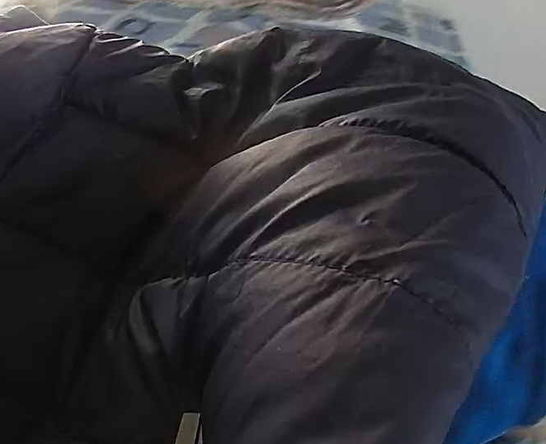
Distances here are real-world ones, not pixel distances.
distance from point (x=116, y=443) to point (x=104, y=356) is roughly 2.8 centimetres
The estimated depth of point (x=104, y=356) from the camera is 14.9 centimetres.
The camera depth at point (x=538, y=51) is 134.6 centimetres.
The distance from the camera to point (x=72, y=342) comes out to 15.4 centimetres.
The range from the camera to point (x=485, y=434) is 28.2 centimetres.
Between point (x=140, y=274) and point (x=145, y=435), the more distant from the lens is point (x=140, y=274).
